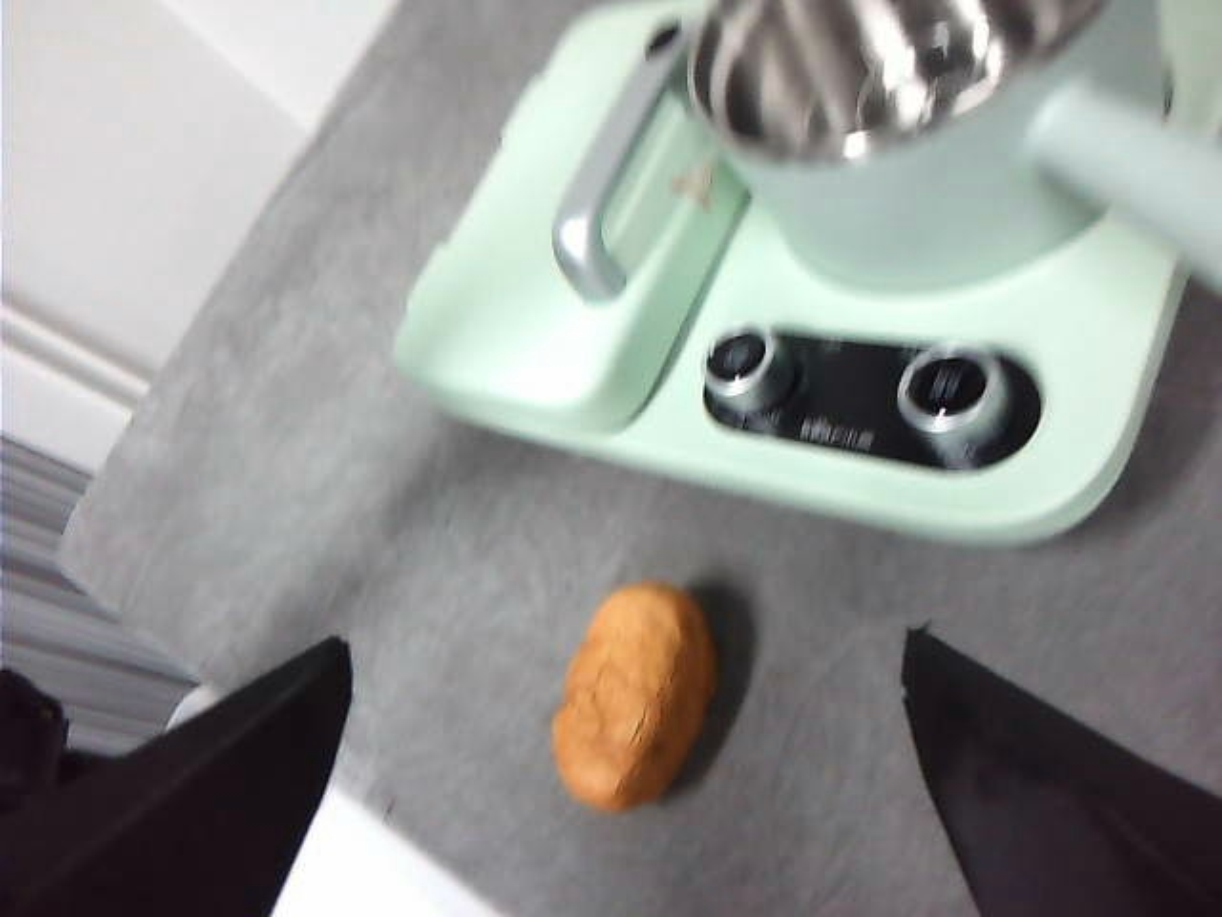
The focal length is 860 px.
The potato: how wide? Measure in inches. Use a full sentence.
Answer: The potato is approximately 2.4 in in width.
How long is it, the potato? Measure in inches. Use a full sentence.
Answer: The estimated length of the potato is 3.5 in.
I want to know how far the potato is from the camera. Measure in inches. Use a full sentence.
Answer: By my estimate, the potato is 13.3 in from the camera.
